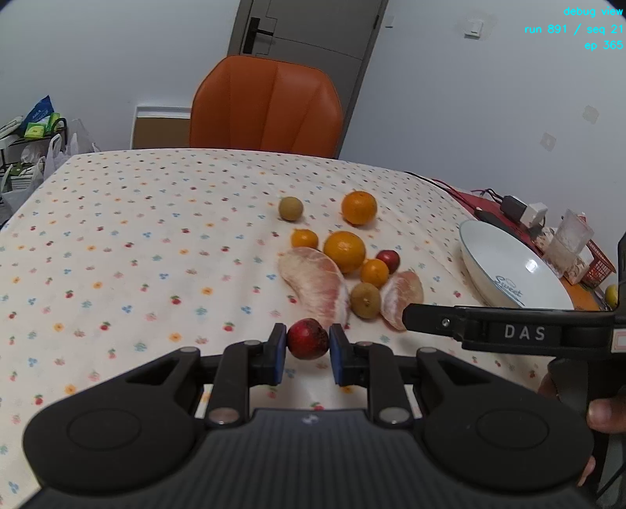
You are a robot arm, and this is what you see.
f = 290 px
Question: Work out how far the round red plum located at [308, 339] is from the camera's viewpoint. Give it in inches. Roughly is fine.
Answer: 5 inches

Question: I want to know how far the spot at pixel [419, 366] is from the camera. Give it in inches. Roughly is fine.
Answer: 4 inches

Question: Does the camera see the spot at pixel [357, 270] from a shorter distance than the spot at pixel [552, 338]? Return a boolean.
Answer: false

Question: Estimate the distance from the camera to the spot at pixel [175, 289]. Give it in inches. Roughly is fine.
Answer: 8 inches

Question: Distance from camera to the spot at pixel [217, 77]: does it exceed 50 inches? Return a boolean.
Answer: false

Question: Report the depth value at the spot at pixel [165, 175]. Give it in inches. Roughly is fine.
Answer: 13 inches

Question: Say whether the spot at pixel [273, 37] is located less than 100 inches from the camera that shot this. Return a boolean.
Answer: true

